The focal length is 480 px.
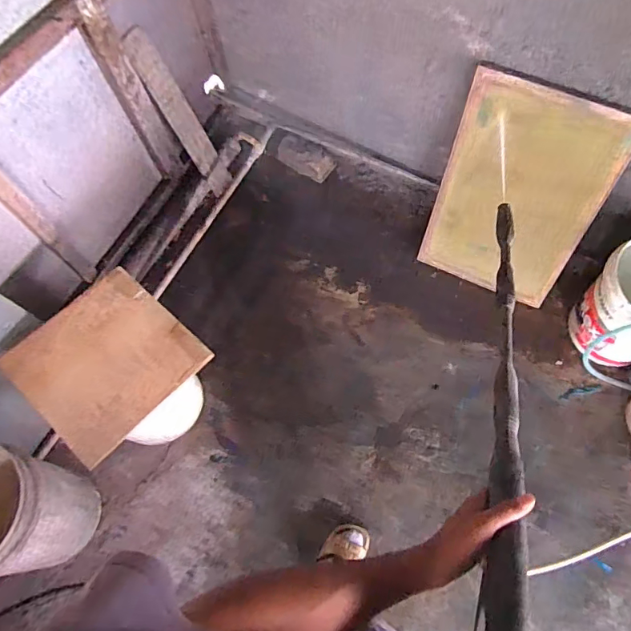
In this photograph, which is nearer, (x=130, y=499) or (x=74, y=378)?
(x=74, y=378)

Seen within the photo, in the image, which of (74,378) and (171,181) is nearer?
(74,378)

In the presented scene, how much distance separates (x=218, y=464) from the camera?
56.27 inches

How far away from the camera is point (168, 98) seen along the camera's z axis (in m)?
1.62

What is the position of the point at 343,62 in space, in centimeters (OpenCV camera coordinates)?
(9.9, -79.3, 151.5)

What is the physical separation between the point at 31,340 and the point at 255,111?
112.4 cm

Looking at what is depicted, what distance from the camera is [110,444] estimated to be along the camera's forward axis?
3.694 feet

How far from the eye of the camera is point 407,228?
1723 millimetres

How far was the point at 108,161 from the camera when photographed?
1.57 metres

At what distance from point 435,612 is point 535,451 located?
1.747 ft

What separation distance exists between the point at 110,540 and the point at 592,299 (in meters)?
1.54

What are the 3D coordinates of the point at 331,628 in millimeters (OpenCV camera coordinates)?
(18, 281, 419)

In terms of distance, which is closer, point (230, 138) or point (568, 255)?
point (568, 255)

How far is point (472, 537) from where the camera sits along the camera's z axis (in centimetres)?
45.5

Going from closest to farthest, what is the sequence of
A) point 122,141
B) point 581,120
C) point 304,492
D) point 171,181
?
point 581,120 → point 304,492 → point 122,141 → point 171,181

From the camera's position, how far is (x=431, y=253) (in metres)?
1.61

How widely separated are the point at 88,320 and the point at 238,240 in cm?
78.5

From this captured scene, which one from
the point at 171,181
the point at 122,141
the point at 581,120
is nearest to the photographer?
the point at 581,120

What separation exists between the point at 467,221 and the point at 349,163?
547 millimetres

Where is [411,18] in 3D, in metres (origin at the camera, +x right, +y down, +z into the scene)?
(0.264, -0.785, 1.259)

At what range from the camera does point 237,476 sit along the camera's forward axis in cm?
140.3

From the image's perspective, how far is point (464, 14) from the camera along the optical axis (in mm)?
1185

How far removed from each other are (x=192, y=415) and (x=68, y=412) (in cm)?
36.4
